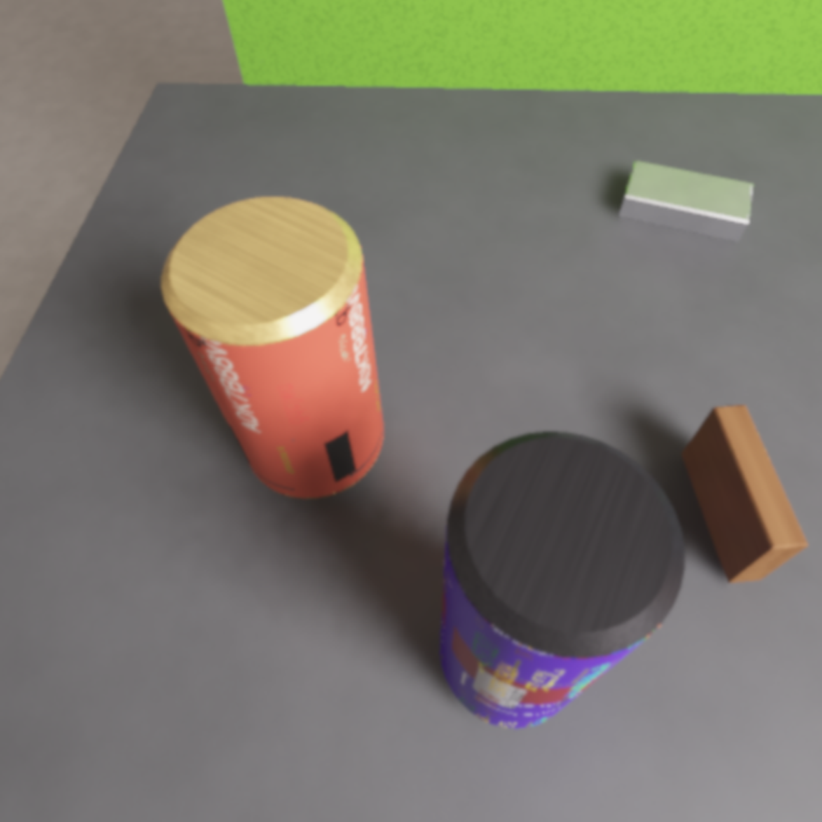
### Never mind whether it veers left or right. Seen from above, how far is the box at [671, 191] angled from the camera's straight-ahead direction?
67 deg

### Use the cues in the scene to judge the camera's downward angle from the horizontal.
58 deg

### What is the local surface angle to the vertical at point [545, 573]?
90 deg

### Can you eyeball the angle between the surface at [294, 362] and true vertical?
0 deg

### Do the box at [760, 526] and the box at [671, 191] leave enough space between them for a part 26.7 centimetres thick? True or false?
False

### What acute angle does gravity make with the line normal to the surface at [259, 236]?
0 deg

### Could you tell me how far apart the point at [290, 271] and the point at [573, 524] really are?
11.8 centimetres

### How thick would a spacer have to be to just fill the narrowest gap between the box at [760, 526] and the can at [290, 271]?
13.9 centimetres

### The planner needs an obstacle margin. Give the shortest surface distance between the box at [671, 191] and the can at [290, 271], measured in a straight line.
19.7 centimetres

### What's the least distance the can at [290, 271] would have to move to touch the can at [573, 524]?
6.9 centimetres

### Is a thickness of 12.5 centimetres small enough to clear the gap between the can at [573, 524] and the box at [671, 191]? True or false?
True

